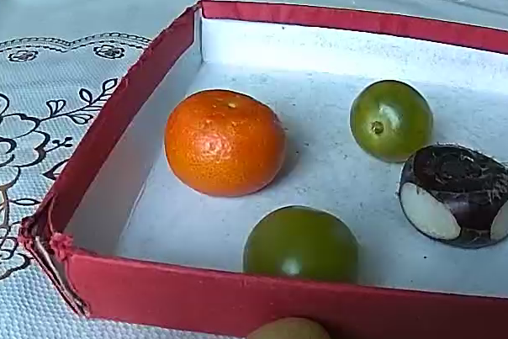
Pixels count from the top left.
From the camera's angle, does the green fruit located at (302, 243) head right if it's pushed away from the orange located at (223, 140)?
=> Yes
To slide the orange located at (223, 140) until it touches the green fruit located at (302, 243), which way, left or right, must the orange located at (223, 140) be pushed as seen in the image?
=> Right
